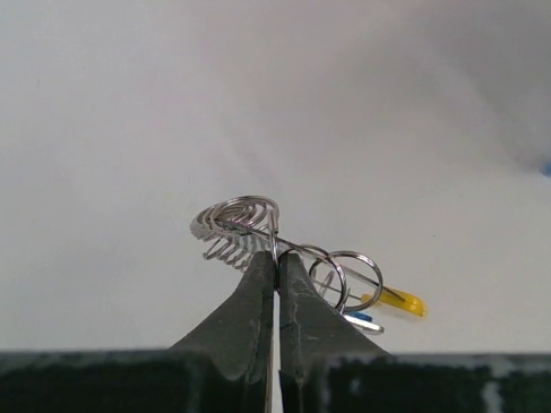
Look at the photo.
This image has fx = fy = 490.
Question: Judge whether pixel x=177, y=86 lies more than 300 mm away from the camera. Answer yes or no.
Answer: yes

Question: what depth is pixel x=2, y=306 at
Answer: about 39.9 cm

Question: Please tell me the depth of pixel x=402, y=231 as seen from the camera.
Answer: about 36.4 cm

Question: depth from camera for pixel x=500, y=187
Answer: about 36.2 cm

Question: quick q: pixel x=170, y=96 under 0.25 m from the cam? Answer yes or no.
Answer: no

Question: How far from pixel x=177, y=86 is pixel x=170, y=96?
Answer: about 1.2 cm

